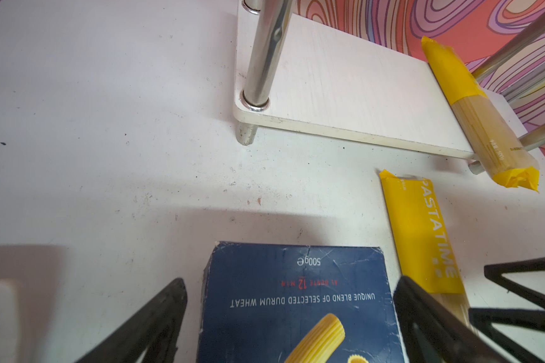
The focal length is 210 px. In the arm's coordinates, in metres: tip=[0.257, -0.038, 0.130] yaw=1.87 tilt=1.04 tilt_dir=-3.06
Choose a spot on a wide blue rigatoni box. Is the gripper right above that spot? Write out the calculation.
Wide blue rigatoni box: pixel (296, 303)
Where the gripper would land: (259, 297)
Gap right in the image: about 0.026 m
Gap up in the image: about -0.003 m
Image right, in the arm's axes = (cos(yaw), sin(yaw)) = (cos(1.87), sin(1.87)) = (-0.295, 0.956)
Image up, in the arm's axes = (-sin(yaw), cos(yaw)) = (-0.956, -0.295)
Move = gap right * image right + gap up * image up = 0.026 * (-0.295, 0.956) + (-0.003) * (-0.956, -0.295) = (-0.005, 0.026) m
New position = tip + move = (0.257, -0.038) + (-0.005, 0.026) = (0.252, -0.012) m
Length of the move = sqrt((-0.005)^2 + 0.026^2) = 0.026 m
Lined up (within 0.02 m)? 0.026 >= 0.02, so no
